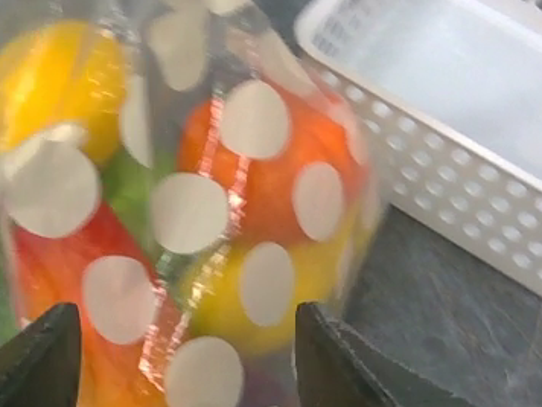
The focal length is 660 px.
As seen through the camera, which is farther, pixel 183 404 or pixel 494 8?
pixel 494 8

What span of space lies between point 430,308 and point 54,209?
22.8 cm

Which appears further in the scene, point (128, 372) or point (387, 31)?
point (387, 31)

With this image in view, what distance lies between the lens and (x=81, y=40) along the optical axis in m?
0.22

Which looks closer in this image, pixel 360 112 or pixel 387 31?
pixel 360 112

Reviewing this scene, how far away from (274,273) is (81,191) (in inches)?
2.92

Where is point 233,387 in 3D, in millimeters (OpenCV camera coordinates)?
(-14, 65, 227)

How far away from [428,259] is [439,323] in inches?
1.50

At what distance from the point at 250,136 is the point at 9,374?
15.1cm

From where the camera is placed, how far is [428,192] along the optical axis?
0.37 meters

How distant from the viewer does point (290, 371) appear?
0.25 metres

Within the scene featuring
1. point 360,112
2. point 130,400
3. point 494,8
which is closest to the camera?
point 130,400

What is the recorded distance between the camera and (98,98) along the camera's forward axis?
0.710 feet

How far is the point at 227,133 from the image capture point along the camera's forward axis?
230 millimetres

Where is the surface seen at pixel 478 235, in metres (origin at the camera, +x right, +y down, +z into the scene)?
(0.111, 0.018, 0.372)

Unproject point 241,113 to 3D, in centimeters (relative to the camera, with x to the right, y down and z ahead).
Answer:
(-1.1, -3.1, 23.3)

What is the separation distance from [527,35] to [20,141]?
0.39 meters

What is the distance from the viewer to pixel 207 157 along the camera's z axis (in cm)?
22.7

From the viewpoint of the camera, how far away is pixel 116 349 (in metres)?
0.21

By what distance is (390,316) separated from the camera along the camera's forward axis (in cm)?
35.9

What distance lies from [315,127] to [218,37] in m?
0.05

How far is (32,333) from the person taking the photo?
0.12 metres

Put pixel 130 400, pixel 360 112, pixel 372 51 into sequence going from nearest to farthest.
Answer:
pixel 130 400 → pixel 360 112 → pixel 372 51
